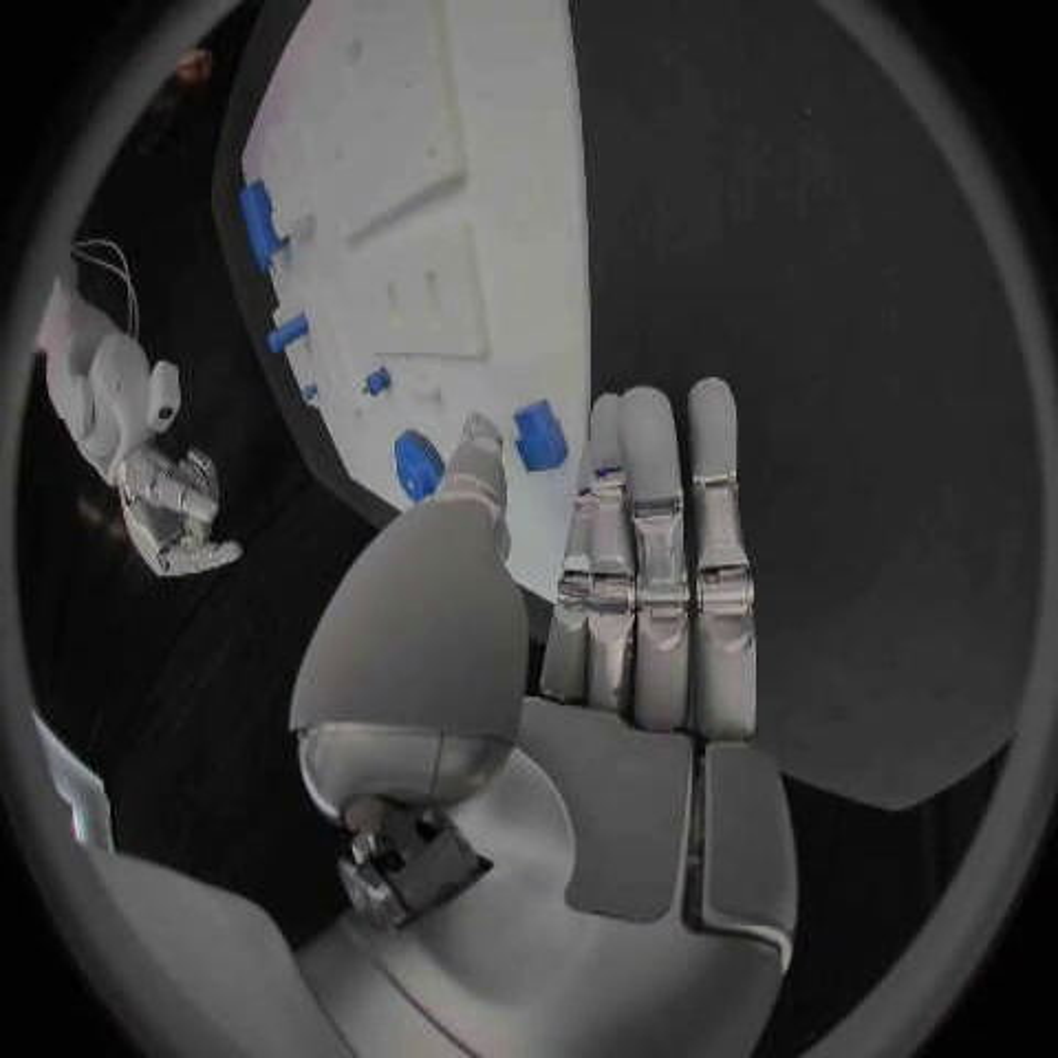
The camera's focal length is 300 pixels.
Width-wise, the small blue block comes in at 1 inch.
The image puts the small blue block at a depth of 6 inches.
